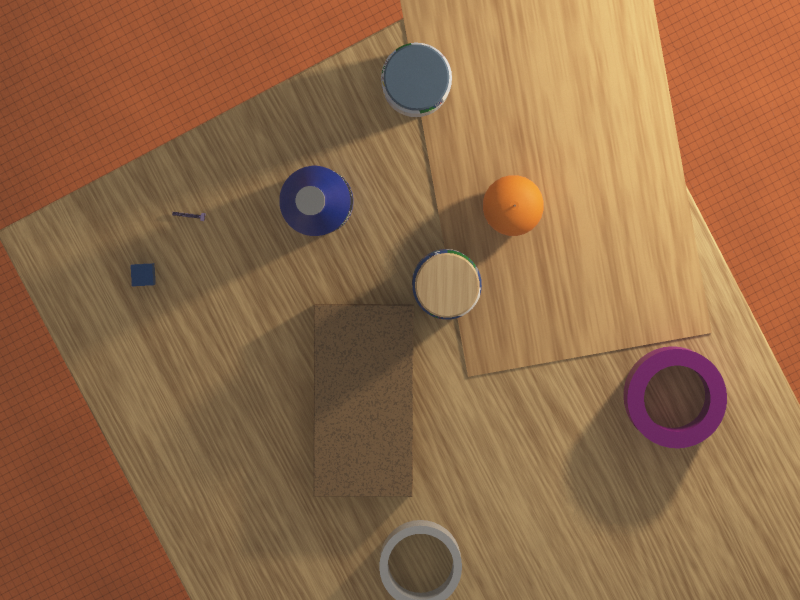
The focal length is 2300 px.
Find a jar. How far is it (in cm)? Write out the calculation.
Location: (416, 79)
Opposite edges: (416, 43), (416, 116)
Size in pixels = 116 − 43 = 73 px
Actual size ≈ 8.1 cm
Depth = focal length × actual size / size in pixels = 2300 × 8.1 / 73 = 255.2 cm
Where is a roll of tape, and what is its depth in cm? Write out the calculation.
Location: (427, 530)
Opposite edges: (380, 560), (460, 560)
Size in pixels = 460 − 380 = 80 px
Actual size ≈ 9.2 cm
Depth = focal length × actual size / size in pixels = 2300 × 9.2 / 80 = 264.5 cm
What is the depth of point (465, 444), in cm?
267.2
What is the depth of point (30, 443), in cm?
339.2
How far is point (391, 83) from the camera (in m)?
2.529
